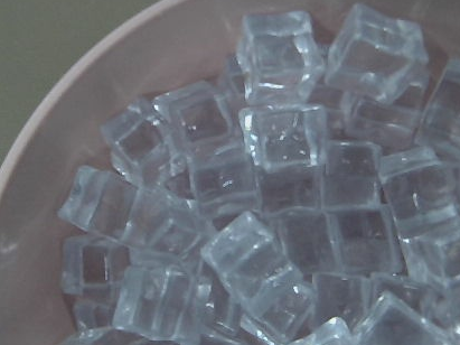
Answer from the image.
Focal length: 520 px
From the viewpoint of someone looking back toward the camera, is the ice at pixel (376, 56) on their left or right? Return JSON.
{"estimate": "left"}
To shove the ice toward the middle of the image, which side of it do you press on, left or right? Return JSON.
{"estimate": "right"}
